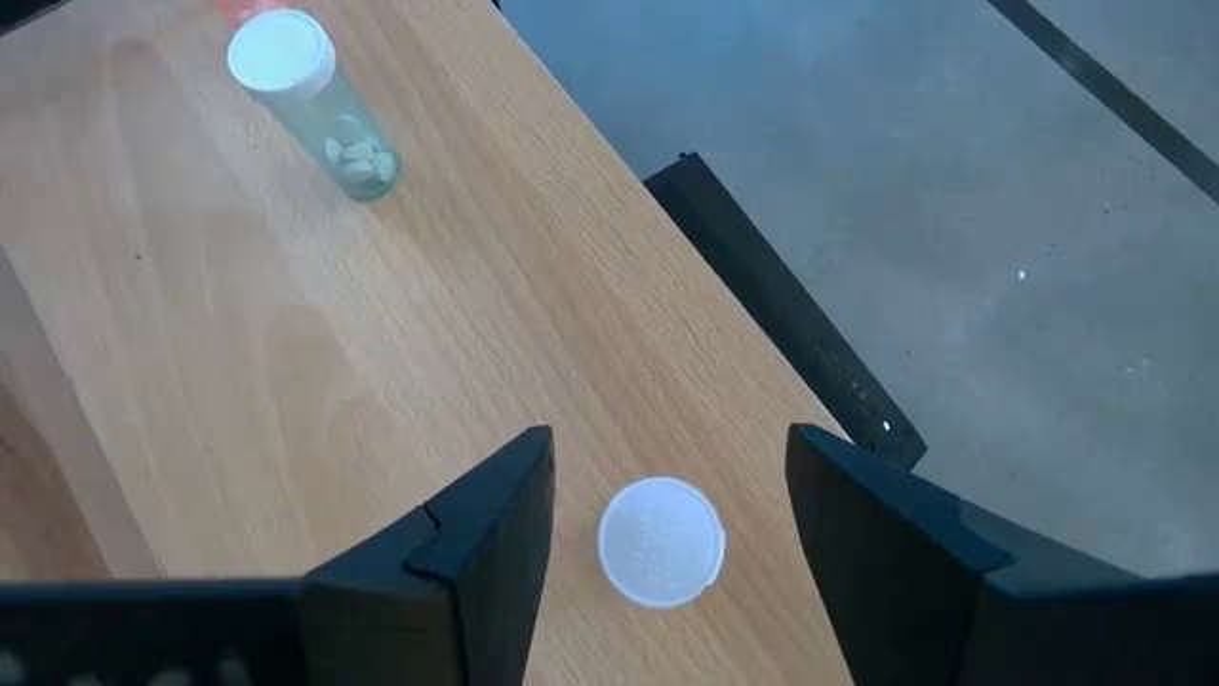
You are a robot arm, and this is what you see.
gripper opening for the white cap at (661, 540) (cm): 2.6
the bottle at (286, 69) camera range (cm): 16.1
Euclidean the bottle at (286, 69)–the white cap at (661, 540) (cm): 15.2
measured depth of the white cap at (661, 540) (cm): 12.9
